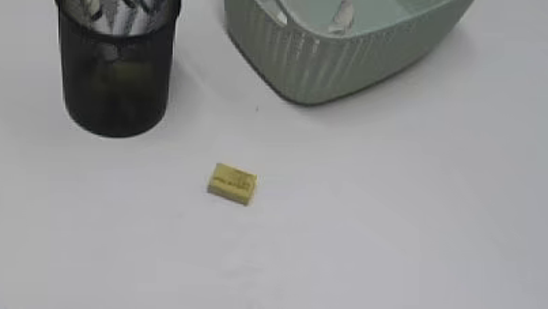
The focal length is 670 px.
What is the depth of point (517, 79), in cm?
62.5
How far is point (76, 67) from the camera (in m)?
0.456
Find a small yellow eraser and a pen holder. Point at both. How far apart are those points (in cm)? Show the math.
Small yellow eraser: pixel (230, 184), depth: about 48.7 cm
Pen holder: pixel (116, 75), depth: about 45.3 cm
Difference across the image: about 10.4 cm
Depth difference = 48.7 - 45.3 = 3.4 cm
Total distance = sqrt(difference across the image^2 + depth difference^2) = sqrt(10.4^2 + 3.4^2) = 10.9 cm
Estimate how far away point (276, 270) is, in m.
0.469
